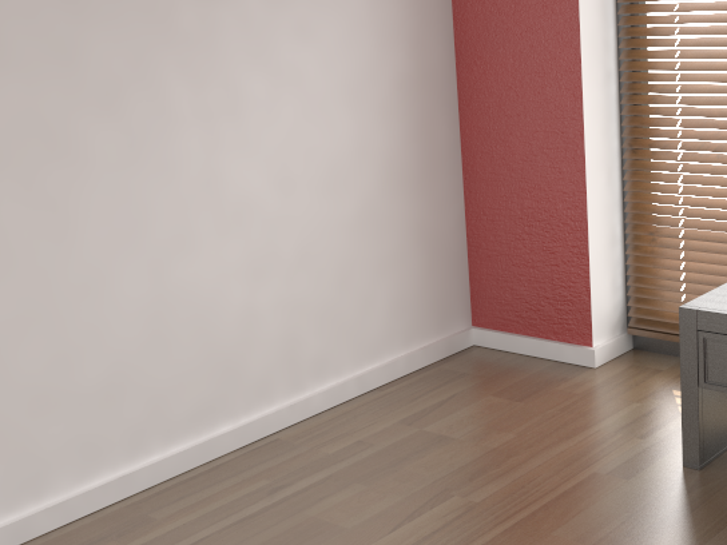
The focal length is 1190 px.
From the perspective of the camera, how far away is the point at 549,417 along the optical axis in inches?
134

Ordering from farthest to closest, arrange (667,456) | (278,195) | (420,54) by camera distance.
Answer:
(420,54) → (278,195) → (667,456)

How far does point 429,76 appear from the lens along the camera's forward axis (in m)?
3.81

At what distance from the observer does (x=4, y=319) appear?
2844 millimetres

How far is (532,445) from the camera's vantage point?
321 centimetres

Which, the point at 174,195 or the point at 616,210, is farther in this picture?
the point at 616,210

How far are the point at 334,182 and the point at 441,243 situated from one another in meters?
0.55

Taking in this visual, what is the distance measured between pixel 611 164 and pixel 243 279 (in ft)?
4.07

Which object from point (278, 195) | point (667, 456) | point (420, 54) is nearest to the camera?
point (667, 456)

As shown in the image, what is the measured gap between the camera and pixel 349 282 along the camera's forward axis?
3.65 metres

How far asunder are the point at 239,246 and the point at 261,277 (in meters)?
0.12

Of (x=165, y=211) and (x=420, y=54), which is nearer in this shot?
(x=165, y=211)

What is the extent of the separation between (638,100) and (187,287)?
1507mm

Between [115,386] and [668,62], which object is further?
[668,62]

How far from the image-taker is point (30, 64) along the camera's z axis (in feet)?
9.22

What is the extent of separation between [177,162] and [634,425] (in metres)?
1.44

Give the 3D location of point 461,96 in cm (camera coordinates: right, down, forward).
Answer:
(33, -58, 391)

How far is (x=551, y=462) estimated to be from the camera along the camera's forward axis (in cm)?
308

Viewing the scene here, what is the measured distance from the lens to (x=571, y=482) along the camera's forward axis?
295cm

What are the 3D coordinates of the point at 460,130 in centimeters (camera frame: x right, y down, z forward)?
(32, -48, 395)

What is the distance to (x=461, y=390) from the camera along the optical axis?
367 centimetres

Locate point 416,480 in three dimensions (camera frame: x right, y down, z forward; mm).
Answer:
(137, 532, 3060)

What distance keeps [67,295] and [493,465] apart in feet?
3.80
